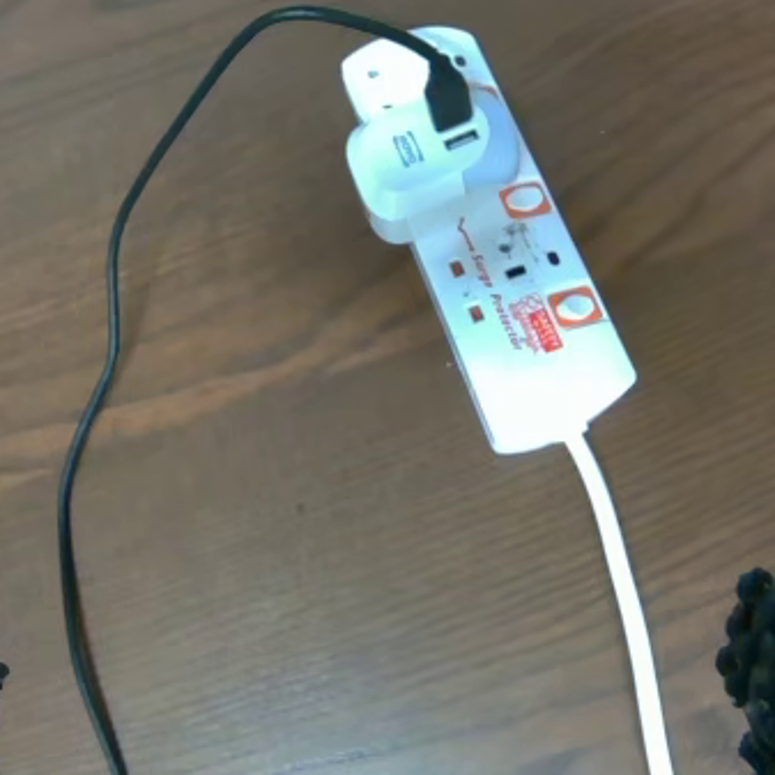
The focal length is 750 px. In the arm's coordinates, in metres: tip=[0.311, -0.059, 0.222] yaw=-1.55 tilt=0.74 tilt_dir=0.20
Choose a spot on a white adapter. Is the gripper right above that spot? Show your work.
White adapter: pixel (454, 189)
Where the gripper would land: (413, 635)
Gap right in the picture ≈ 0.024 m
Gap up in the picture ≈ 0.175 m
Picture right, in the arm's axes = (cos(yaw), sin(yaw)) = (cos(-1.55), sin(-1.55)) = (0.021, -1.000)
Picture up, in the arm's axes = (-sin(yaw), cos(yaw)) = (1.000, 0.021)
Move = gap right × picture right + gap up × picture up = 0.024 × (0.021, -1.000) + 0.175 × (1.000, 0.021) = (0.176, -0.020) m
Target = tip + move = (0.311, -0.059) + (0.176, -0.020) = (0.487, -0.079) m
Length of the move = √(0.176² + (-0.020)²) = 0.177 m
Lined up (within 0.02 m)? 0.177 ≥ 0.02, so no
